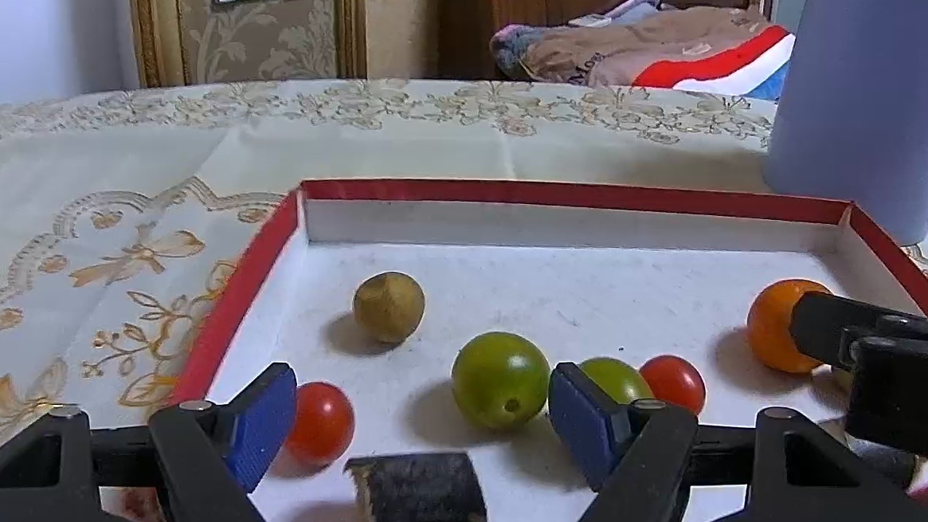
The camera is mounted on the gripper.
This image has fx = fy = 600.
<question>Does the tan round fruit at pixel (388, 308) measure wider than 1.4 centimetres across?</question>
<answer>yes</answer>
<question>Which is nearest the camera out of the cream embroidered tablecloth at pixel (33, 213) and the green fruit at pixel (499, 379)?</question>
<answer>It looks like the green fruit is nearer.</answer>
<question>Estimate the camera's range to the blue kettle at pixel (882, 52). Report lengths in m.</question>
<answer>Somewhere near 0.285 metres.</answer>
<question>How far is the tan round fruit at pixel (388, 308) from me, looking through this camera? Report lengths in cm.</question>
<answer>It's roughly 23.0 centimetres from the lens.</answer>
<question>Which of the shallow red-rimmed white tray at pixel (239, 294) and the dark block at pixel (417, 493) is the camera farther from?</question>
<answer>The shallow red-rimmed white tray, by depth.</answer>
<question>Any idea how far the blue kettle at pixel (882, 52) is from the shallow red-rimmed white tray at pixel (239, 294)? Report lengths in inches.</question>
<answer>~15.6 inches</answer>
